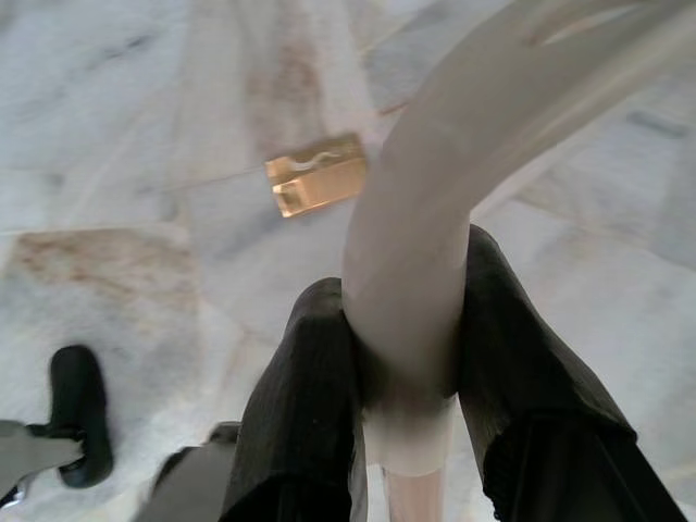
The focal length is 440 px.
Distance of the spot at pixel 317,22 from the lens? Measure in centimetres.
about 69.7 cm

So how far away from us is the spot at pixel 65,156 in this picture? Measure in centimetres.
about 67.3 cm

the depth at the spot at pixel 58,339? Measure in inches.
about 25.7 in

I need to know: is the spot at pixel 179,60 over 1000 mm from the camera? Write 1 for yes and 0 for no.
0

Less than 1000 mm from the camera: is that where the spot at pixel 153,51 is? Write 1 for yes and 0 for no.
1

